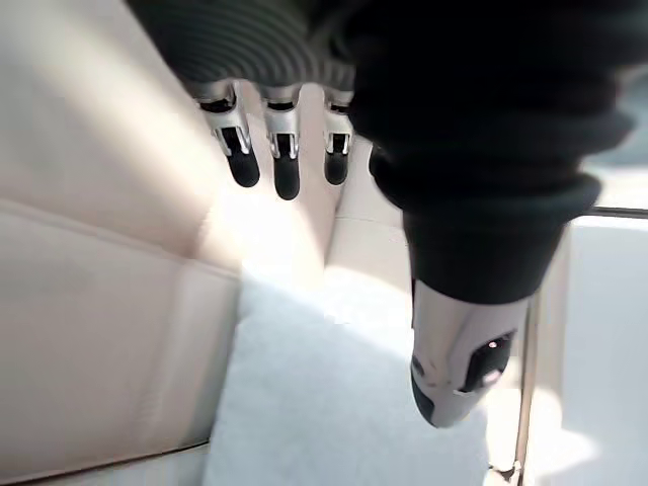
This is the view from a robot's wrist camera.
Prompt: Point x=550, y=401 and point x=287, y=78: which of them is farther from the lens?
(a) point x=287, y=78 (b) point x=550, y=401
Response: (b)

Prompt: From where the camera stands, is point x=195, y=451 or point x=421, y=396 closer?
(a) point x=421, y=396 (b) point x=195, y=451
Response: (a)

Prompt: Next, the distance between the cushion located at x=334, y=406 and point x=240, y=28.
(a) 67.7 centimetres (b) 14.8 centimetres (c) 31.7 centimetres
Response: (c)

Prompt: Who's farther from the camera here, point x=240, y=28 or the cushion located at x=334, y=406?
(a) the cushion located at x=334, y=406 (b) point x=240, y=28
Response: (a)

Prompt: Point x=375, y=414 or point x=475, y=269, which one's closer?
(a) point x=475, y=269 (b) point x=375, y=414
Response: (a)

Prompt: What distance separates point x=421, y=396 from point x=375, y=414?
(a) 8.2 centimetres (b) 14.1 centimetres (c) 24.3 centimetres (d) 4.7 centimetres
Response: (c)

